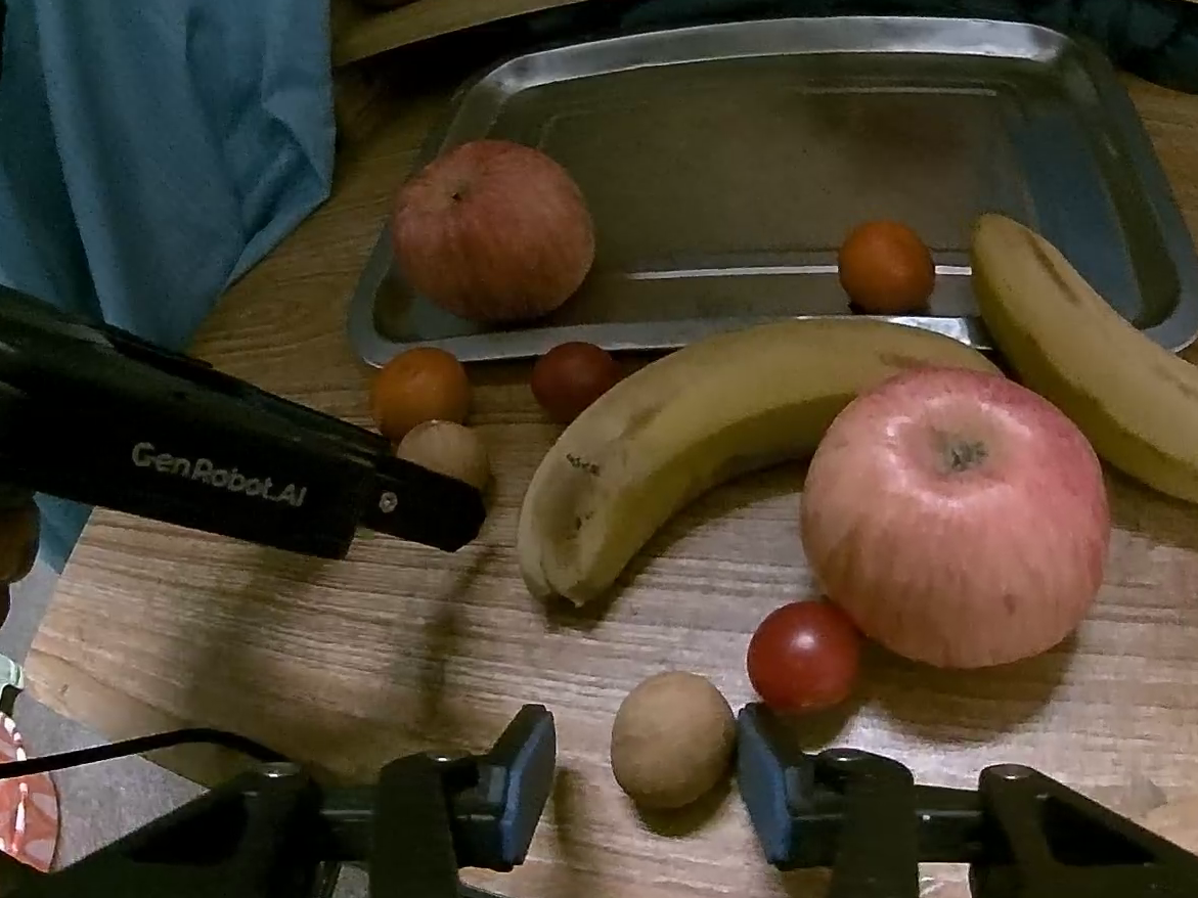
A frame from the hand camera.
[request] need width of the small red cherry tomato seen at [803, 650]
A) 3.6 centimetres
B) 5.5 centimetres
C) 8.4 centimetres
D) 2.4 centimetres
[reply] D) 2.4 centimetres
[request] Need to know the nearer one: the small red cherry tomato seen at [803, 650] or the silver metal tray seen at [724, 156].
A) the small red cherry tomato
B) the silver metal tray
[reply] A) the small red cherry tomato
